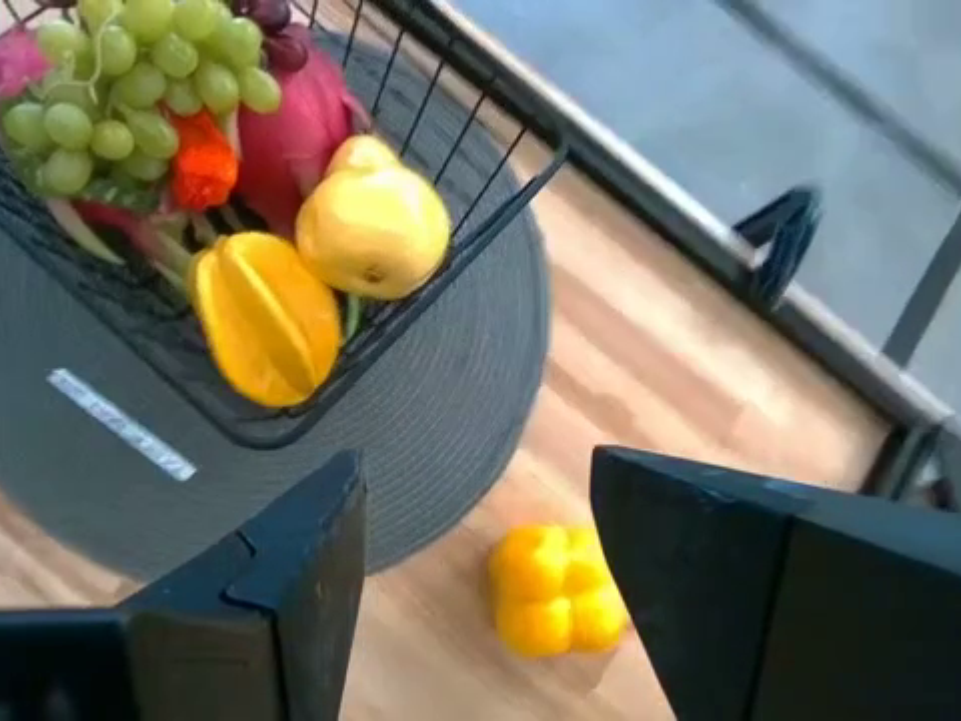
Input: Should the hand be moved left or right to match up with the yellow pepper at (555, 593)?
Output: right
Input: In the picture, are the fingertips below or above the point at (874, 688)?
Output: above
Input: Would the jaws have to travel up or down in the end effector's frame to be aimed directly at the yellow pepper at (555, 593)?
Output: down
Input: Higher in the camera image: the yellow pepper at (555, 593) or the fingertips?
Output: the fingertips
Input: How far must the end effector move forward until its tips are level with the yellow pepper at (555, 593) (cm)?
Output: 18.1
